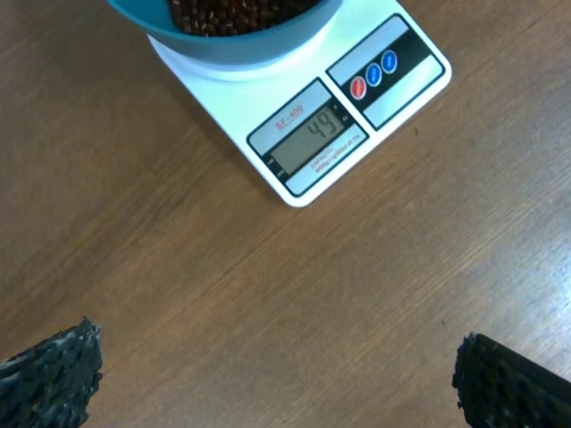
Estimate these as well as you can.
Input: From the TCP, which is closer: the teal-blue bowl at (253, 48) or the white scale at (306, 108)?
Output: the teal-blue bowl
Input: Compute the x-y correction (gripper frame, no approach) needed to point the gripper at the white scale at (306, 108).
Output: right: 0.015 m and up: 0.020 m
